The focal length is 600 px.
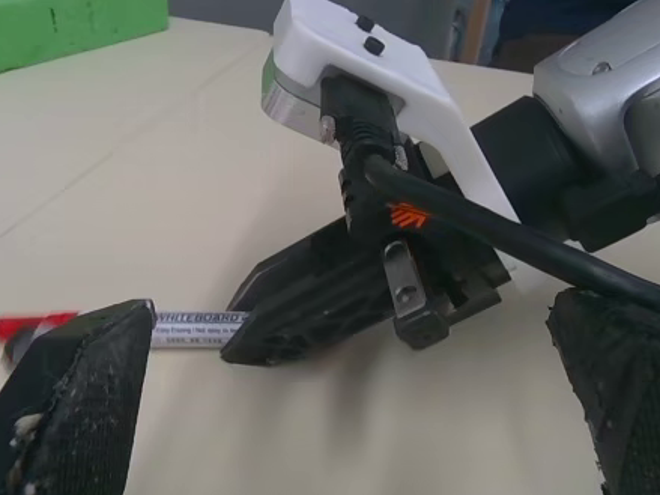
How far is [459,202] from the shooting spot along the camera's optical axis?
11.5cm

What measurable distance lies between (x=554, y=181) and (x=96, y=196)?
23.5cm

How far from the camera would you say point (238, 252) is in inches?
10.84

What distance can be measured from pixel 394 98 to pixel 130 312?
0.291 ft

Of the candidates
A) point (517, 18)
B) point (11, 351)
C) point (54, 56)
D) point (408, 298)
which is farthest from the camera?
point (517, 18)

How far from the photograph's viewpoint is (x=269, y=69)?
153 mm

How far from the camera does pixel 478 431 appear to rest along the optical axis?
0.665 ft

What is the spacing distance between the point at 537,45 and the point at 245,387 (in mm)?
735

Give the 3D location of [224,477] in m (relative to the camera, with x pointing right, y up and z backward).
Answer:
(-0.033, -0.072, -0.182)

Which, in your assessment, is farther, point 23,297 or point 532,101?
point 23,297

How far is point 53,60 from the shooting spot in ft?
1.60

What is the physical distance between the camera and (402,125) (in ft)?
0.50

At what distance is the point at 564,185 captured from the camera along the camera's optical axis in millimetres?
175

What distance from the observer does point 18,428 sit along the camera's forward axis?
0.198 feet

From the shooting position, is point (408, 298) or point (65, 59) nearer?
point (408, 298)

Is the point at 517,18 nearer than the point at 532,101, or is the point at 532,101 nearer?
the point at 532,101

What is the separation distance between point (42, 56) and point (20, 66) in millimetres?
21

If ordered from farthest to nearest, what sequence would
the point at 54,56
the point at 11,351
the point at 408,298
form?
1. the point at 54,56
2. the point at 11,351
3. the point at 408,298

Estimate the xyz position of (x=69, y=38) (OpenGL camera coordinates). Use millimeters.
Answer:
(-219, 176, -492)

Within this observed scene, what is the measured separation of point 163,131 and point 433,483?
0.29 m

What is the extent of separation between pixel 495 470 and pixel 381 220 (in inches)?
3.65

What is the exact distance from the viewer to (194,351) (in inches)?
8.71

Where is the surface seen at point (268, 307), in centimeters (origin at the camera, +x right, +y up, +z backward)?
(-2.2, -2.1, -20.6)
